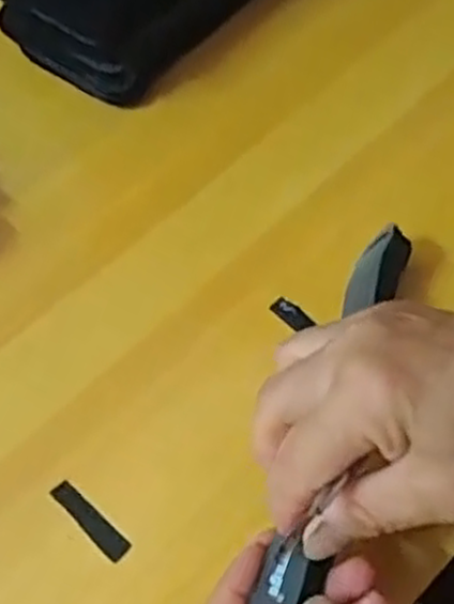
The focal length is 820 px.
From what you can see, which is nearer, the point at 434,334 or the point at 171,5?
the point at 434,334

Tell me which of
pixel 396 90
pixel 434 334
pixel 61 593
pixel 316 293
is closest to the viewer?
pixel 434 334

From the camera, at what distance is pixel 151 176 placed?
0.457 meters

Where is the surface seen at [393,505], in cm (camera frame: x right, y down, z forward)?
(5.6, 6.8, 27.1)

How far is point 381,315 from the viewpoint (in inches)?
10.97

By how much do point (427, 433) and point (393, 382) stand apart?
0.76 inches

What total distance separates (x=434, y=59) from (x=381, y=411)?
309 millimetres

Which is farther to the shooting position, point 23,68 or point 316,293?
point 23,68

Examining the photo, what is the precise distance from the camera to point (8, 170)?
0.459 metres

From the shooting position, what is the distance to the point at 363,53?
1.631 feet

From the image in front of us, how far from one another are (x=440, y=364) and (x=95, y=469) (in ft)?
0.592

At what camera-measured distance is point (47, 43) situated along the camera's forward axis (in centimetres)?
45.9

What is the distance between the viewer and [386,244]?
1.277 feet

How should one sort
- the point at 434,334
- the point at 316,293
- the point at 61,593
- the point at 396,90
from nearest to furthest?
1. the point at 434,334
2. the point at 61,593
3. the point at 316,293
4. the point at 396,90

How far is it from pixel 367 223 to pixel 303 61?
115 mm

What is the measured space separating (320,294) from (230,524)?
13.6cm

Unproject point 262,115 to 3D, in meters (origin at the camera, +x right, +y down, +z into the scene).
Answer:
(0.021, -0.110, 0.483)

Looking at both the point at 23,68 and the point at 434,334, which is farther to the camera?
the point at 23,68

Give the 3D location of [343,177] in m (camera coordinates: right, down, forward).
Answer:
(0.067, -0.071, 0.467)

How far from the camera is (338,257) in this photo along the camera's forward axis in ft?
1.484

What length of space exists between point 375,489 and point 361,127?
26.5 centimetres

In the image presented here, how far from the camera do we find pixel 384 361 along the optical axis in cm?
25.6

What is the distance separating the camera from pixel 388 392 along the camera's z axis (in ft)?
0.822
